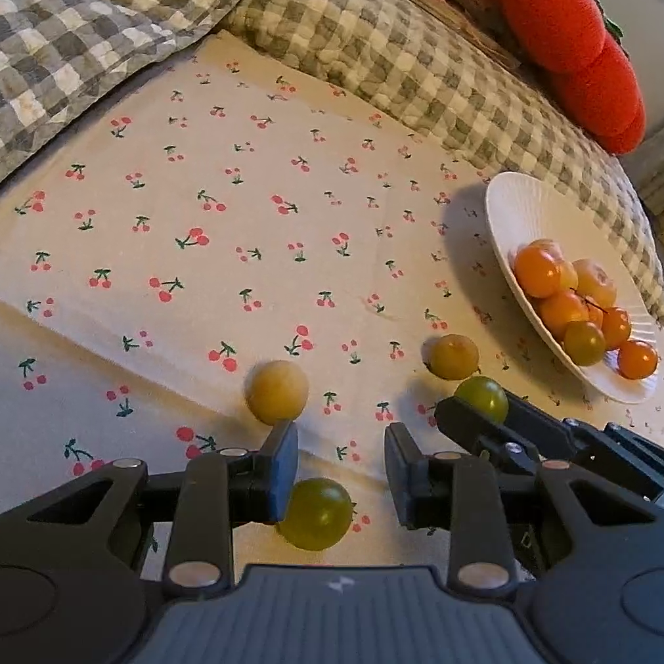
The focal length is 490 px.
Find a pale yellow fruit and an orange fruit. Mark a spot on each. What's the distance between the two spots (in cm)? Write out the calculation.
Pale yellow fruit: pixel (276, 393), depth: about 20.3 cm
Orange fruit: pixel (535, 269), depth: about 31.4 cm
Offset in the image plane: about 17.3 cm
Depth offset = 31.4 - 20.3 = 11.1 cm
Distance = sqrt(offset in the image plane^2 + depth offset^2) = sqrt(17.3^2 + 11.1^2) = 20.6 cm
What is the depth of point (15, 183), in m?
0.202
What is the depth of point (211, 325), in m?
0.224
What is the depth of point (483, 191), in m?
0.407
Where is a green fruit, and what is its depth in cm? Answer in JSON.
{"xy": [320, 509], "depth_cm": 17.0}
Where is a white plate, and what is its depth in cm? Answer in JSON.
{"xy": [524, 209], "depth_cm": 38.4}
